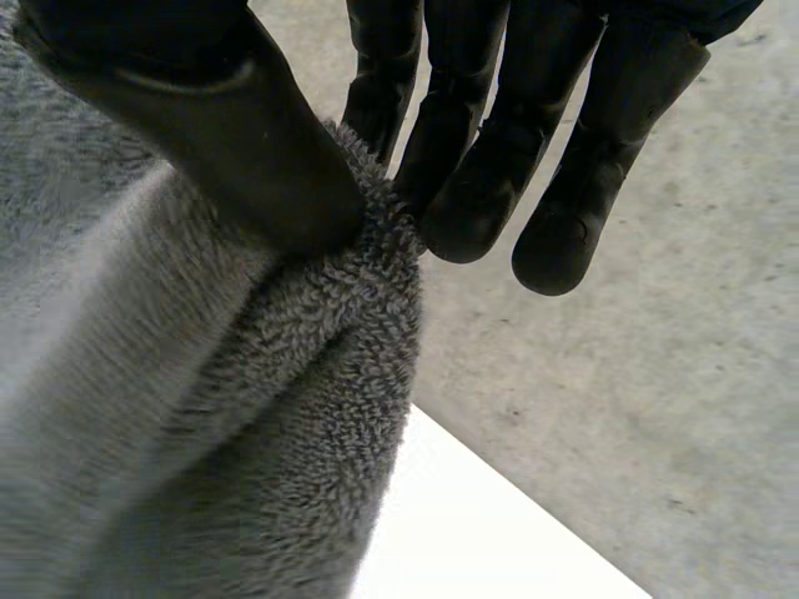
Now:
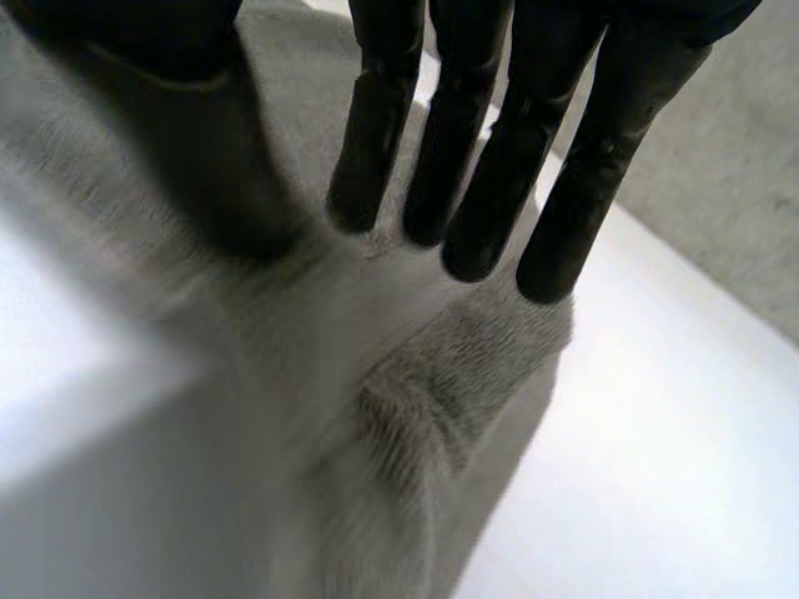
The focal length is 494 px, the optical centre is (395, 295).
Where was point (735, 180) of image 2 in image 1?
[630, 479]
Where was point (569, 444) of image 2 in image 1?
out of view
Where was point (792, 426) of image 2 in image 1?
out of view
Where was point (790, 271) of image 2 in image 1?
[699, 571]
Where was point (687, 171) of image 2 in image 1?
[586, 468]
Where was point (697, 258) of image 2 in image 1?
[611, 554]
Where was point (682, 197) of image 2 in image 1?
[586, 492]
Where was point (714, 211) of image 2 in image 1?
[618, 507]
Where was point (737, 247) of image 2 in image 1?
[645, 544]
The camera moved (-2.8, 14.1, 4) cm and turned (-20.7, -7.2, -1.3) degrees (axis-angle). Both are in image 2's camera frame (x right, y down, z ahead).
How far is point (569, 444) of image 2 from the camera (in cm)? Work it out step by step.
In image 1: out of view, so can't triangulate
Depth by eye ≈ 23.4 cm
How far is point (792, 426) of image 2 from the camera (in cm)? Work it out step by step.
In image 1: out of view, so can't triangulate
Depth by eye ≈ 37.6 cm
